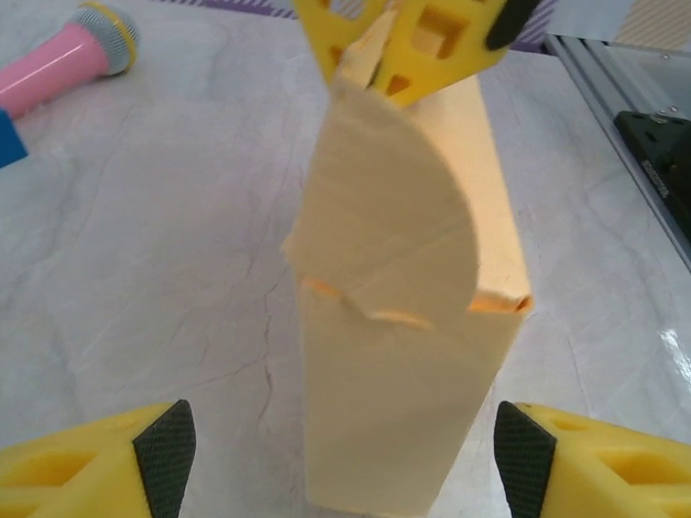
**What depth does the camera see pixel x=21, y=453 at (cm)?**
7 cm

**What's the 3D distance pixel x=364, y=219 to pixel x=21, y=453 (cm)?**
6 cm

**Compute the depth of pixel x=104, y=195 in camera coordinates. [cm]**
26 cm

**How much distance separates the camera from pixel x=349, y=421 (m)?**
0.10 m

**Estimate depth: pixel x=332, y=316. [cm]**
8 cm

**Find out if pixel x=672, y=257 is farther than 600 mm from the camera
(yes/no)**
no

